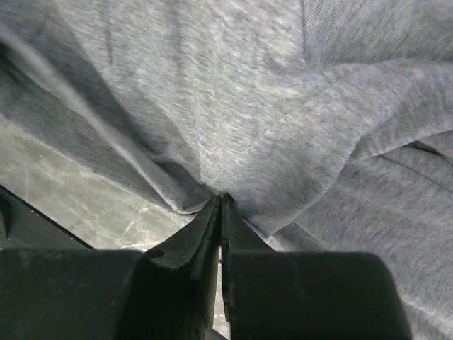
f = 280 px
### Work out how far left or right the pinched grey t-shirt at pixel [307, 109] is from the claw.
3.1 cm right

